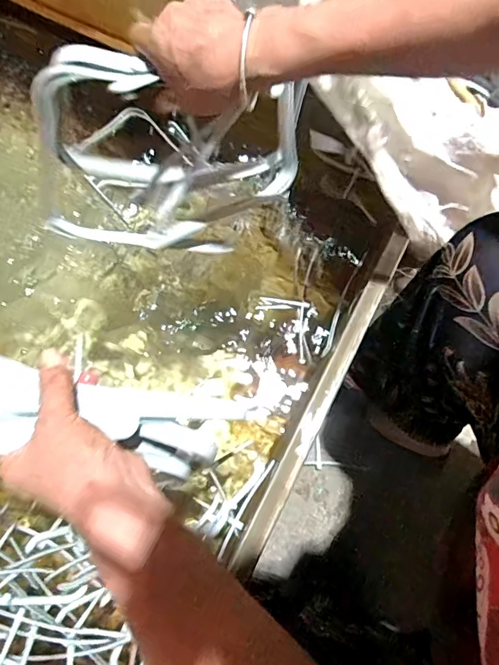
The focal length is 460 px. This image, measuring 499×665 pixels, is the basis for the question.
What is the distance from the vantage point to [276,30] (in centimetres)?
31.6

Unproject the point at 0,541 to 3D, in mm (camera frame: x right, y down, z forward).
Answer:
(-267, 224, 489)

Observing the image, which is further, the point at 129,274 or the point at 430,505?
the point at 430,505

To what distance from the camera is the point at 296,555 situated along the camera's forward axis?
0.669 m

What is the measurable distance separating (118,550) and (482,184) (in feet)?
1.654

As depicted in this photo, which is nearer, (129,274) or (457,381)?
(457,381)

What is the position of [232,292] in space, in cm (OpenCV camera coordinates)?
(-2.1, -5.3, 60.0)

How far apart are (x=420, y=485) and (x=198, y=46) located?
2.177 ft

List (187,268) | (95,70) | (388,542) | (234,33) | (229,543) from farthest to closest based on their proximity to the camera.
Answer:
(388,542), (187,268), (229,543), (95,70), (234,33)

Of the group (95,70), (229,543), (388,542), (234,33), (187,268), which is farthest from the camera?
(388,542)

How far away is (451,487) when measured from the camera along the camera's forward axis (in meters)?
0.702

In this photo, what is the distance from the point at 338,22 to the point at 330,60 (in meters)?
0.022

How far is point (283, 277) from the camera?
59.2 cm

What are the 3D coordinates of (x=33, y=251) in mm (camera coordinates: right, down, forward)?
(-285, -107, 607)

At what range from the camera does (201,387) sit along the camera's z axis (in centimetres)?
66.6

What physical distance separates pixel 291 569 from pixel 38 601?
346 millimetres

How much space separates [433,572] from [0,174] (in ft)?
2.732

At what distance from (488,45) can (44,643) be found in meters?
0.628

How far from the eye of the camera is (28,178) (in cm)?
63.7

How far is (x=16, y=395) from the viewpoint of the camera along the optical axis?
12.35 inches

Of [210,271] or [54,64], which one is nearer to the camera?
[54,64]

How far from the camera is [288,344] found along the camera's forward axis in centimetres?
56.6

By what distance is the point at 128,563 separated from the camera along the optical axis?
0.788ft
